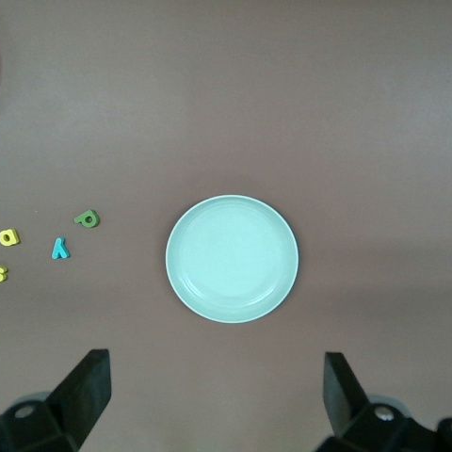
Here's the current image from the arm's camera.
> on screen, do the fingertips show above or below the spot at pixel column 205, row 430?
above
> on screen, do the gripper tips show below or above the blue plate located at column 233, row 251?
below
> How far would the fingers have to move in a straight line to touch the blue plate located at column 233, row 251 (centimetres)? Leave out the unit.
40
